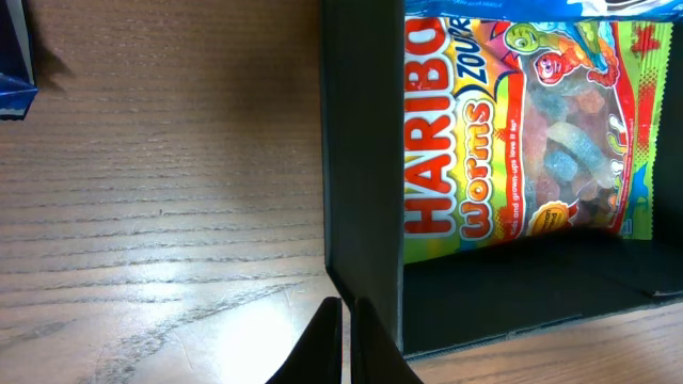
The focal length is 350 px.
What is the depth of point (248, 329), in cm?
17.7
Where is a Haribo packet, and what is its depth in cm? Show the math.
Location: (535, 95)
Endpoints: (536, 234), (538, 24)
Size in pixels = √((538 - 536)² + (234 - 24)²) = 210 px
True size ≈ 10.5 cm
Distance from the camera = focal length × true size / size in pixels = 350 × 10.5 / 210 = 17.5 cm
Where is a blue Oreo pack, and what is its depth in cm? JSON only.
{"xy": [17, 83], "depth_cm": 11.5}
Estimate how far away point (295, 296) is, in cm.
18.1
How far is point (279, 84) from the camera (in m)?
0.160
